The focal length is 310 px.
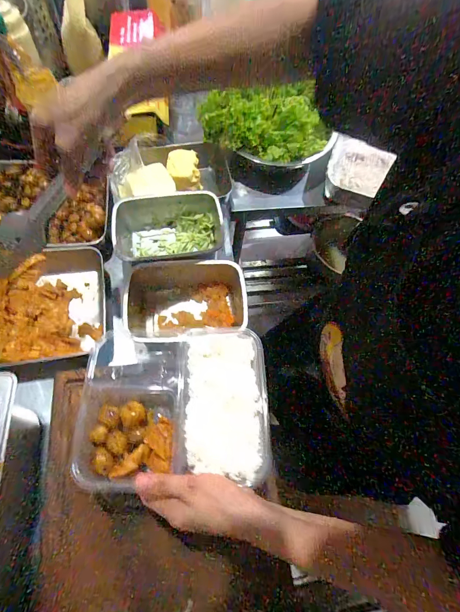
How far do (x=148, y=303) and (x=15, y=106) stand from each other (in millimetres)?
475

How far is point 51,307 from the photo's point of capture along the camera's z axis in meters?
0.516

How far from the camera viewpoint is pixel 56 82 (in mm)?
605

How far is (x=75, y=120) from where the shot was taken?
646mm

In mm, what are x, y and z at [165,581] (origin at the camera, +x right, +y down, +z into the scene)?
(-80, 341, 368)

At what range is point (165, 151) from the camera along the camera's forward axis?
0.636 meters

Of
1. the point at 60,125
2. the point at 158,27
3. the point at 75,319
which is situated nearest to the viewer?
the point at 75,319

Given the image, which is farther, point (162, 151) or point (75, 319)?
point (162, 151)

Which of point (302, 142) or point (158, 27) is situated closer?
point (302, 142)

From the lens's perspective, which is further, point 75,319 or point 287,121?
point 287,121

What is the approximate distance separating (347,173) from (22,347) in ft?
2.253

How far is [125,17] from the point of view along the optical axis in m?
0.789

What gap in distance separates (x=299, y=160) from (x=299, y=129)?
0.183 ft

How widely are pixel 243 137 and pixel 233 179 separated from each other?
8.3 centimetres

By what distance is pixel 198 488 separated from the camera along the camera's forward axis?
0.287 metres

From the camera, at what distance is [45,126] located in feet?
2.068

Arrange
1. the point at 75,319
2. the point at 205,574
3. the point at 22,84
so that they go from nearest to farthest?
the point at 205,574, the point at 75,319, the point at 22,84

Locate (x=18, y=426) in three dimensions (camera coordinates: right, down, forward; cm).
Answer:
(-30.6, 17.4, 42.7)

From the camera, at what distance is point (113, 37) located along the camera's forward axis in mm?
835

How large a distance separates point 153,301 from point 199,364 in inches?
7.91

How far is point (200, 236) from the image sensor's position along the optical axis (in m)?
0.598

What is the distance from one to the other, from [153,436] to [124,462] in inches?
1.62

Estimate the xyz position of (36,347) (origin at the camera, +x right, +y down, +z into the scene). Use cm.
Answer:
(-30.6, 6.6, 47.1)
